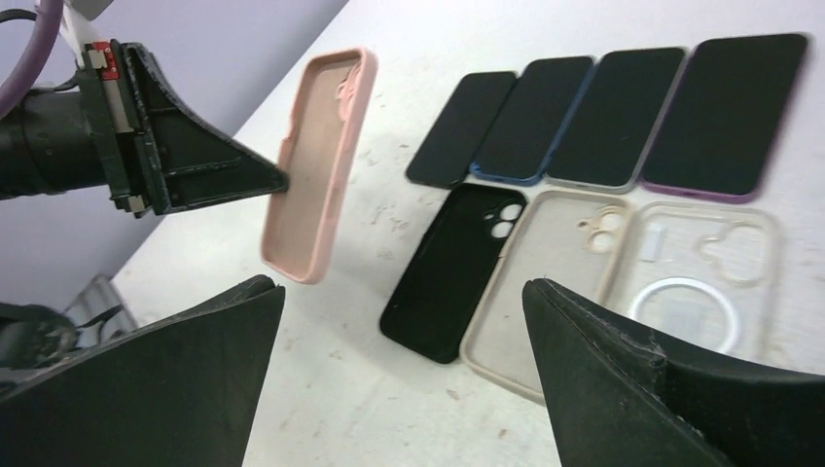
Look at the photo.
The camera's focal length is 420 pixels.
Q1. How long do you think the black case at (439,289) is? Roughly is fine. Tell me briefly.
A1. It comes to about 15cm.

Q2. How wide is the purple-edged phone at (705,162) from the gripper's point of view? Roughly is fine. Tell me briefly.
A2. Maybe 7cm.

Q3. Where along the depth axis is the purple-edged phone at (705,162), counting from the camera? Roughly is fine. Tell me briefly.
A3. The depth is 28cm.

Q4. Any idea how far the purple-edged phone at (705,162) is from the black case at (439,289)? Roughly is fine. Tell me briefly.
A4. About 21cm, straight-line.

